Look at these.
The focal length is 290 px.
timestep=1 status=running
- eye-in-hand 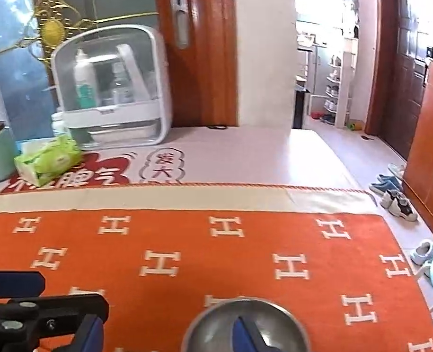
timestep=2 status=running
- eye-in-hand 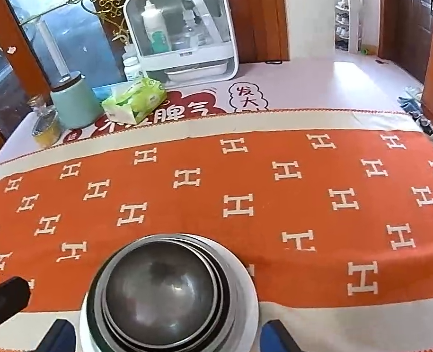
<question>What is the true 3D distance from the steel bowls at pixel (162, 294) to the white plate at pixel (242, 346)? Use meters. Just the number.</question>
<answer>0.110</answer>
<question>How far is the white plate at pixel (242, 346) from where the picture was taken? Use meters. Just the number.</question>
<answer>0.277</answer>
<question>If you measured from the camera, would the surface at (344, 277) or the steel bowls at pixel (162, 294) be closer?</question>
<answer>steel bowls at pixel (162, 294)</answer>
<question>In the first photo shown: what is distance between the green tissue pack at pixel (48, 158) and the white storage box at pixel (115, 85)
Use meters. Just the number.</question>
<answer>0.231</answer>
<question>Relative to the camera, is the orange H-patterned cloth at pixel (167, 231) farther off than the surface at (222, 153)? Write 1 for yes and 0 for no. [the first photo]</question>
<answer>0</answer>
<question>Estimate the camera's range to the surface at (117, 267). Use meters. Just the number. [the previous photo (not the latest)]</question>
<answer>0.354</answer>
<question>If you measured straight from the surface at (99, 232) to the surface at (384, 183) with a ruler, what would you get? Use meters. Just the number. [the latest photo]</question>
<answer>0.502</answer>
